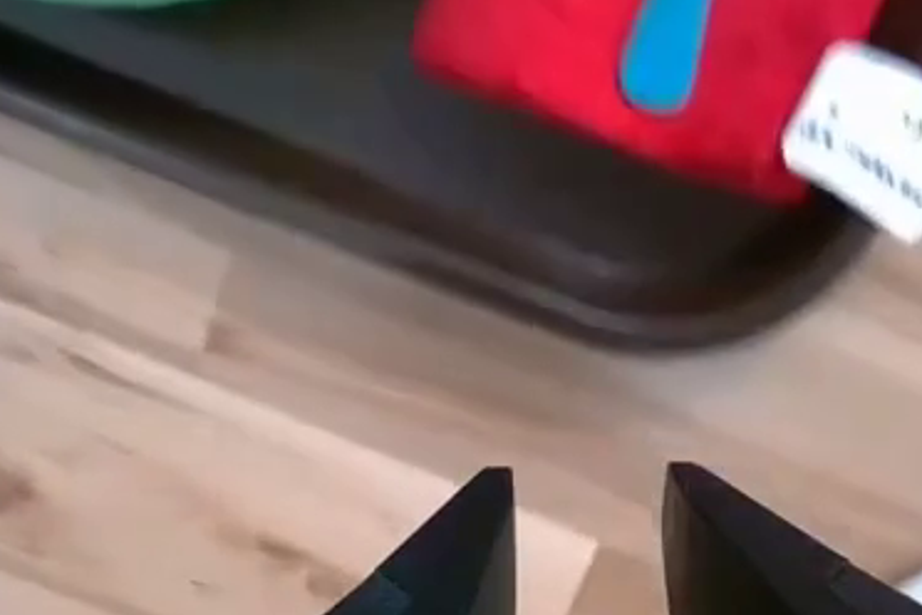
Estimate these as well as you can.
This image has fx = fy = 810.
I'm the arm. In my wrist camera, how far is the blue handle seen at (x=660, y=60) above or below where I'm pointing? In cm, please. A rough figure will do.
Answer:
5 up
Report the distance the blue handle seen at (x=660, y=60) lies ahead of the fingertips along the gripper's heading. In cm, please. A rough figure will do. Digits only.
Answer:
14
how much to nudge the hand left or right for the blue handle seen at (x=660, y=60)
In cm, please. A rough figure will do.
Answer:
3 right
